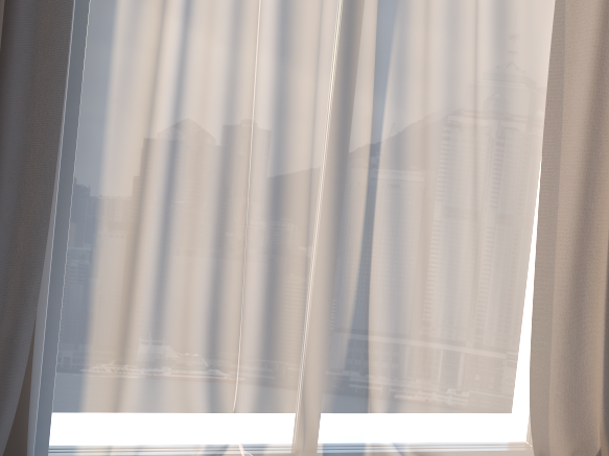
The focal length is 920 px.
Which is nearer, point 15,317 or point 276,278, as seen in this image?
point 15,317

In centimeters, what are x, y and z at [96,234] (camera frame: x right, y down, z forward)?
(-57, 1, 260)

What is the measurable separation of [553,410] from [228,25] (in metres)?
1.62

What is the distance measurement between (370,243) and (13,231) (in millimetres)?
1027

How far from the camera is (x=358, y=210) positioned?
273 cm

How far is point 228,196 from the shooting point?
8.67 ft

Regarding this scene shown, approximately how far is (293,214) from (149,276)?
449mm

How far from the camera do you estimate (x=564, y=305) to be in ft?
9.71

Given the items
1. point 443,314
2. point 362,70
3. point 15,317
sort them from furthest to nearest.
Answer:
point 443,314, point 362,70, point 15,317

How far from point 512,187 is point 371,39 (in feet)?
2.20

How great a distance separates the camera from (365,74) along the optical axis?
2677 mm

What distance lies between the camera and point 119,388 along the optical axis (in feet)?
8.90

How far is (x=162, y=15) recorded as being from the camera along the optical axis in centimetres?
256

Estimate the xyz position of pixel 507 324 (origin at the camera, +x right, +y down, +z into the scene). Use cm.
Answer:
(66, 31, 297)

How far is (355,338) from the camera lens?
279 centimetres

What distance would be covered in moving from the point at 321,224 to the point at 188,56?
0.65m

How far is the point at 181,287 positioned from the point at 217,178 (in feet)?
1.07

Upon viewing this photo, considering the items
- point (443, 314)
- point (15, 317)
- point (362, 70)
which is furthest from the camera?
point (443, 314)

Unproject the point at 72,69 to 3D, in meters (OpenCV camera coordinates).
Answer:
(-0.63, -0.43, 2.53)

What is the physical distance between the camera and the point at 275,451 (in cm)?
280

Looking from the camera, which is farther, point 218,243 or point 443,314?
point 443,314

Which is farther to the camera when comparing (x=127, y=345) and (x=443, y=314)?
(x=443, y=314)

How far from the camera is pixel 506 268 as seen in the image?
294cm
